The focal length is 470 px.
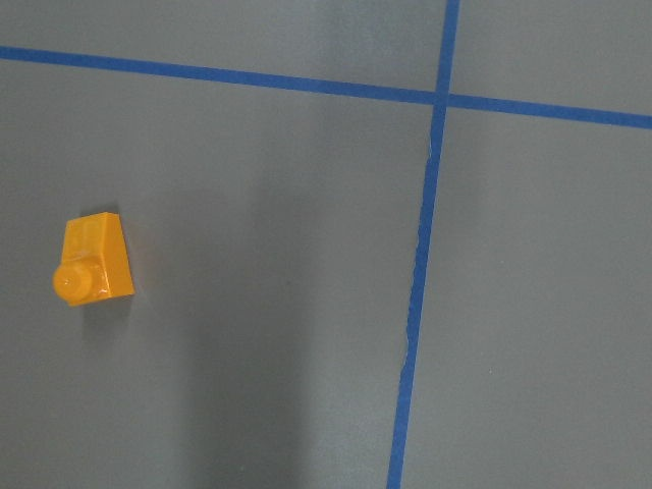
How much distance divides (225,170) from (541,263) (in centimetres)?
24.9

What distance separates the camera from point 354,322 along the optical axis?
1.169 feet

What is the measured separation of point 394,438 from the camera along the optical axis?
1.159 feet

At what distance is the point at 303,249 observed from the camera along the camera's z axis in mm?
359

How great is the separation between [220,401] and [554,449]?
252 mm

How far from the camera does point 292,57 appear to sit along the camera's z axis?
14.28 inches

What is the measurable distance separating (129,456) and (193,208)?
0.196m

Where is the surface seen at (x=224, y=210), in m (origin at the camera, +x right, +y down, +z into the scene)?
(-0.079, -0.025, 0.362)

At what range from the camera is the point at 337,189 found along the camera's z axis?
0.359 metres

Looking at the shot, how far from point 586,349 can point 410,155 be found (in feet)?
0.642

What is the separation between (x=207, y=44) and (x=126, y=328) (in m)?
0.228

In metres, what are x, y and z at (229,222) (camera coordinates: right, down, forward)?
(-0.075, -0.016, 0.361)

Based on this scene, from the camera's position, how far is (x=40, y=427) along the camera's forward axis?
0.362 meters

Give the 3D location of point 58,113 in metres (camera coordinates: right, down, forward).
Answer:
(-0.210, -0.101, 0.368)

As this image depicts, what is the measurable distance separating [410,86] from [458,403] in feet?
0.796

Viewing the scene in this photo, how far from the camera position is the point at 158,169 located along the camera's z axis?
1.194ft

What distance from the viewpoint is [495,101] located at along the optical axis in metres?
0.356

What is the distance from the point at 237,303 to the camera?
35.9cm
